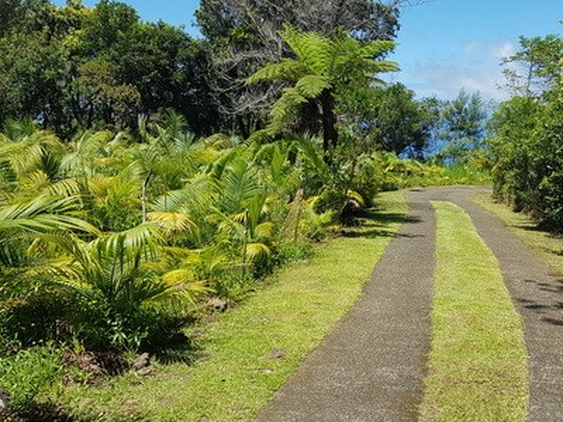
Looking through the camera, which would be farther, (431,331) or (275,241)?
(275,241)

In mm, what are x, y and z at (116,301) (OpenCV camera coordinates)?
(-1435, 791, 5797)

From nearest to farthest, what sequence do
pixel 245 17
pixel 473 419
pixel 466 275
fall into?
pixel 473 419 → pixel 466 275 → pixel 245 17

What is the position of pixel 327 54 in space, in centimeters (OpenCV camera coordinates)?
(92, -313, 1298)

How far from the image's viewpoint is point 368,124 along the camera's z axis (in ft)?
45.1

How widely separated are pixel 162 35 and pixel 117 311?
109 ft

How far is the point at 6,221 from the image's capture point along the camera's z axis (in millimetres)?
3919

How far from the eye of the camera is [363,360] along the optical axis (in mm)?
5462

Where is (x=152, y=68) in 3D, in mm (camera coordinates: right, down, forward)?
(-6911, -7702, 35733)

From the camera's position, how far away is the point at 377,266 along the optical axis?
9714mm

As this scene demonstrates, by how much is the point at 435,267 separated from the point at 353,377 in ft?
16.0

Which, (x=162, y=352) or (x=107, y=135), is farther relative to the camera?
(x=107, y=135)

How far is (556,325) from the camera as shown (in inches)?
260

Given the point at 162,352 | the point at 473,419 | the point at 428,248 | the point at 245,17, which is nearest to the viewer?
the point at 473,419

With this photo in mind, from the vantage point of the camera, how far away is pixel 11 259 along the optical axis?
4.91 metres

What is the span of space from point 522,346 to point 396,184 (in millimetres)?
22524

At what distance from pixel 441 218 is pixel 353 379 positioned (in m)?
11.7

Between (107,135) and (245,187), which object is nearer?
(245,187)

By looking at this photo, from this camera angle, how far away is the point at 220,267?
328 inches

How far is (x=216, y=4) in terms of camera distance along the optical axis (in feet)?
115

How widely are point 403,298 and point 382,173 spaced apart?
9.56 meters

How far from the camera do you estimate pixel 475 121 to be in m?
59.7

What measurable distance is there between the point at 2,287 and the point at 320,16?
16.7m
